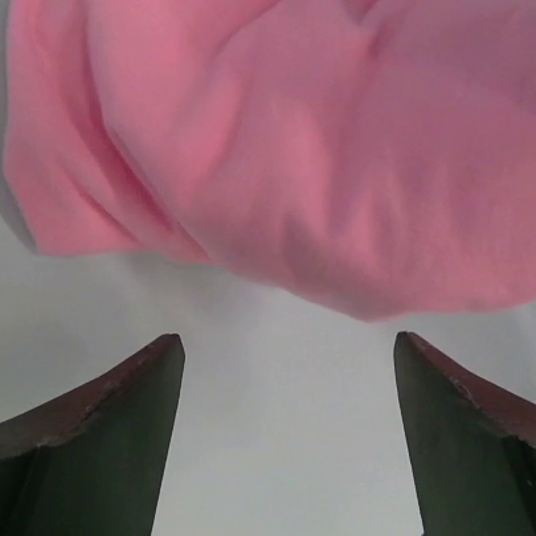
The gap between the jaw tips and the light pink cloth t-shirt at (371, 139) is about 67 mm.
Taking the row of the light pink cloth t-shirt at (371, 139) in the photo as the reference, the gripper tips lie below it.
